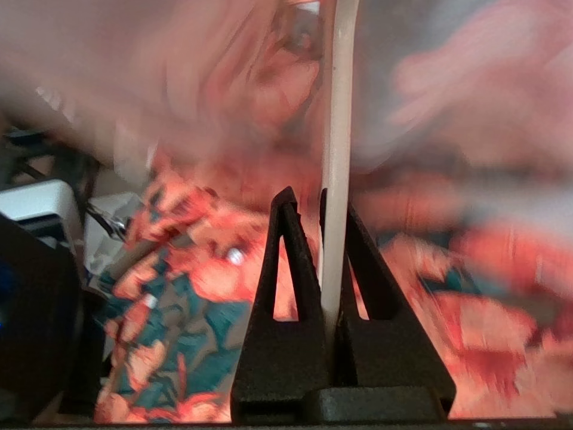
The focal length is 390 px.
Distance between pixel (147, 412) and pixel (168, 338) please
(in inches)
~2.3 inches

Could you estimate how far pixel (168, 338) is from the camera? (in inches)
~13.3 inches

Compute the norm of the vector from pixel (19, 294) to pixel (523, 356). (in inches)
~17.1 inches

Tell which is farther away: pixel (147, 412) or pixel (523, 356).
pixel (147, 412)

I'd like the distance from the camera to pixel (19, 294). (in inches)
~15.0 inches

